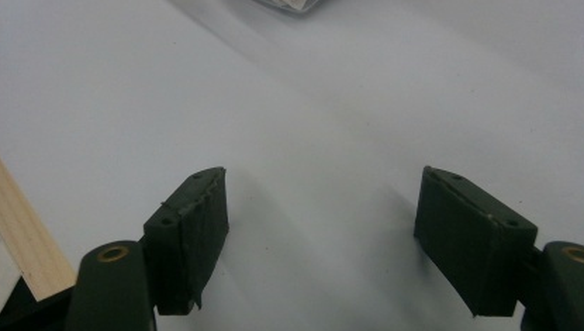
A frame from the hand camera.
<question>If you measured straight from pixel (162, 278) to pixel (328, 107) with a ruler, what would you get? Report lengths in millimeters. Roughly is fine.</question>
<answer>about 92 mm</answer>
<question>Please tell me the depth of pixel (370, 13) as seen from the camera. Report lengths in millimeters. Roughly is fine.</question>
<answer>about 157 mm</answer>
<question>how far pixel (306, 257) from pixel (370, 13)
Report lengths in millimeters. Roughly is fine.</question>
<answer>about 127 mm</answer>
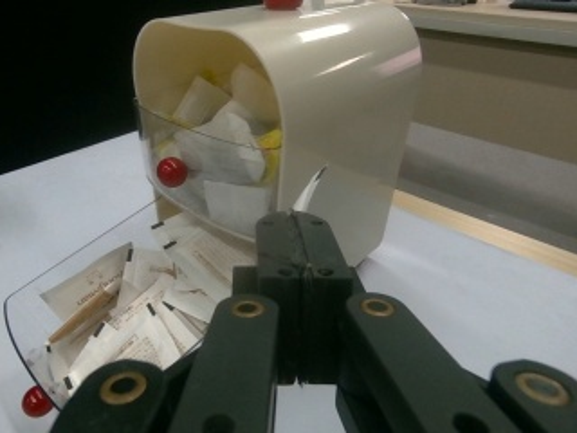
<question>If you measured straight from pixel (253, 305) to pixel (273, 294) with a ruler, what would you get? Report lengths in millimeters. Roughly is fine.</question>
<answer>about 10 mm</answer>
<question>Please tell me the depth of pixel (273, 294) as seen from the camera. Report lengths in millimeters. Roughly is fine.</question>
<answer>about 82 mm</answer>
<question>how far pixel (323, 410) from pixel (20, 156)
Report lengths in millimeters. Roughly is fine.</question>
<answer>about 686 mm</answer>
